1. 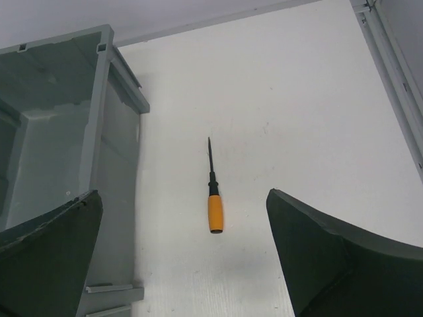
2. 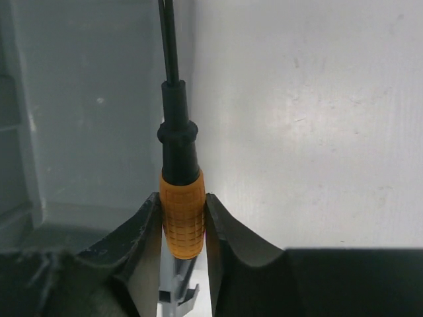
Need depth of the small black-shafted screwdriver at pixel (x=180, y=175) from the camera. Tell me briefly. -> About 12.2 centimetres from the camera.
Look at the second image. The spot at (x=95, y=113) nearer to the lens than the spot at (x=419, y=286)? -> No
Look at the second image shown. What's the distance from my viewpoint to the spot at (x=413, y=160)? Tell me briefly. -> The spot at (x=413, y=160) sits about 35.6 centimetres away.
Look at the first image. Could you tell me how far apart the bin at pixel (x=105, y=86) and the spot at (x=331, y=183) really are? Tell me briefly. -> My estimate is 34.6 centimetres.
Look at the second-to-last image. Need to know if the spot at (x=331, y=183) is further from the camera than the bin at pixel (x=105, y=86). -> Yes
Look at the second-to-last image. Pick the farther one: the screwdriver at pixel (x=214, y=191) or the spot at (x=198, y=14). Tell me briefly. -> The more distant is the spot at (x=198, y=14).
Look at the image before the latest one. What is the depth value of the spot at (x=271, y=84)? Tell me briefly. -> 51.0 centimetres.
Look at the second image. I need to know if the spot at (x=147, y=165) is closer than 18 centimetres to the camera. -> No
